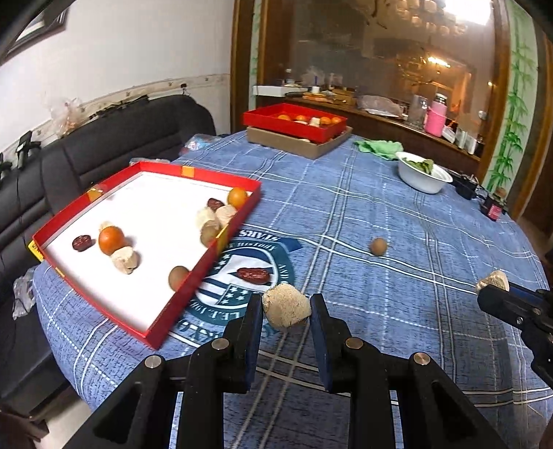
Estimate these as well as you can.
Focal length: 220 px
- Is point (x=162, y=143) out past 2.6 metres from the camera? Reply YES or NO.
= NO
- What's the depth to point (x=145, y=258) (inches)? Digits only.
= 8.5
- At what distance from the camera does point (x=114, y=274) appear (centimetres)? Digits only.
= 19.1
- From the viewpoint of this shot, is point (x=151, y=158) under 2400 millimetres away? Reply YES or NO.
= YES
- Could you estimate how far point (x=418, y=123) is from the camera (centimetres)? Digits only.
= 74.6
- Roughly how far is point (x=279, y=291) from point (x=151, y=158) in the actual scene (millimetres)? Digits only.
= 1206
